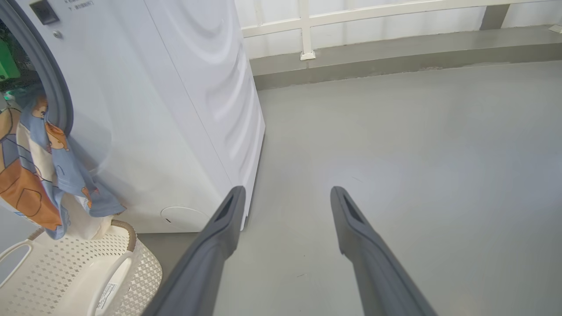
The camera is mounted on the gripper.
true distance the machine seen at column 176, row 109 to the clothes seen at column 39, row 167: 22.6 cm.
camera depth of the spot at pixel column 108, row 119: 27.1 cm.
the machine seen at column 176, row 109 depth: 26.5 cm.
